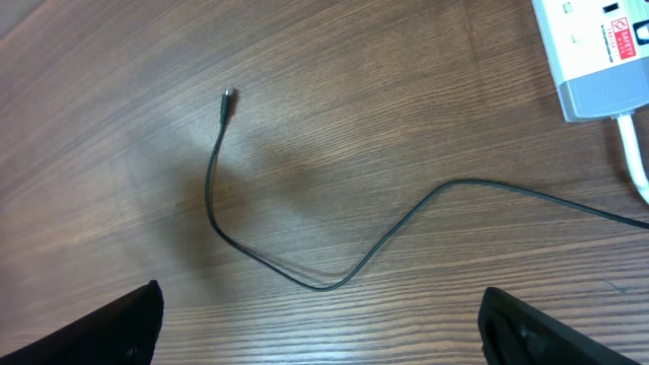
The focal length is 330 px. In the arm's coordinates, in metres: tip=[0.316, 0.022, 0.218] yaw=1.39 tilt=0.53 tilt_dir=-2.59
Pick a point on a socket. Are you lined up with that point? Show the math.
Socket: at (598, 51)
Going straight down, the gripper lands at: (411, 211)
Gap right in the picture ≈ 0.128 m
Gap up in the picture ≈ 0.122 m
Picture right, in the arm's axes = (cos(yaw), sin(yaw)) = (cos(1.39), sin(1.39)) = (0.180, 0.984)
Picture up, in the arm's axes = (-sin(yaw), cos(yaw)) = (-0.984, 0.180)
Move = gap right × picture right + gap up × picture up = 0.128 × (0.180, 0.984) + 0.122 × (-0.984, 0.180) = (-0.097, 0.148) m
Goal = tip + move = (0.316, 0.022) + (-0.097, 0.148) = (0.219, 0.170) m
Distance to move = √((-0.097)² + 0.148²) = 0.177 m
Lined up (within 0.02 m)? 0.177 ≥ 0.02, so no
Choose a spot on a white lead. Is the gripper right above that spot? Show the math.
White lead: at (633, 161)
Going straight down, the gripper lands at: (411, 211)
Gap right in the picture ≈ 0.156 m
Gap up in the picture ≈ 0.046 m
Picture right, in the arm's axes = (cos(yaw), sin(yaw)) = (cos(1.39), sin(1.39)) = (0.180, 0.984)
Picture up, in the arm's axes = (-sin(yaw), cos(yaw)) = (-0.984, 0.180)
Move = gap right × picture right + gap up × picture up = 0.156 × (0.180, 0.984) + 0.046 × (-0.984, 0.180) = (-0.017, 0.162) m
Goal = tip + move = (0.316, 0.022) + (-0.017, 0.162) = (0.299, 0.184) m
Distance to move = √((-0.017)² + 0.162²) = 0.163 m
Lined up (within 0.02 m)? 0.163 ≥ 0.02, so no
